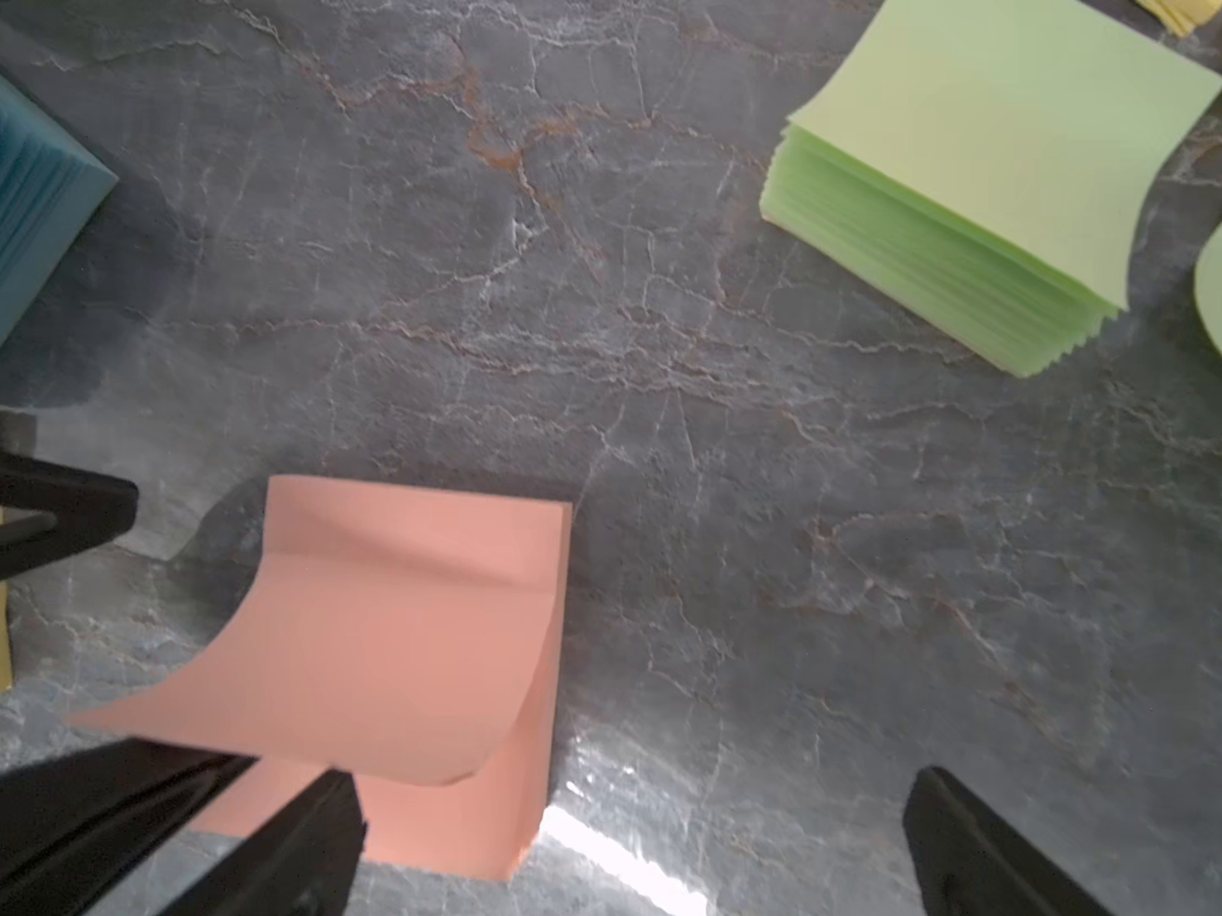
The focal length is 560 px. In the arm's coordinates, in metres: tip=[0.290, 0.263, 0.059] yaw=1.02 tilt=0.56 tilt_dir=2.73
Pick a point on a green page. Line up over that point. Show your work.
Green page: pixel (1017, 108)
Going straight down, the gripper lands at: (650, 709)
Error right in the picture ≈ 0.088 m
Error up in the picture ≈ 0.139 m
Picture right, in the arm's axes = (cos(yaw), sin(yaw)) = (cos(1.02), sin(1.02)) = (0.523, 0.852)
Picture up, in the arm's axes = (-sin(yaw), cos(yaw)) = (-0.852, 0.523)
Move = error right × picture right + error up × picture up = 0.088 × (0.523, 0.852) + 0.139 × (-0.852, 0.523) = (-0.072, 0.148) m
Target = tip + move = (0.290, 0.263) + (-0.072, 0.148) = (0.218, 0.411) m
Distance to move = √((-0.072)² + 0.148²) = 0.165 m
Already lined up (within 0.02 m)? 0.165 ≥ 0.02, so no
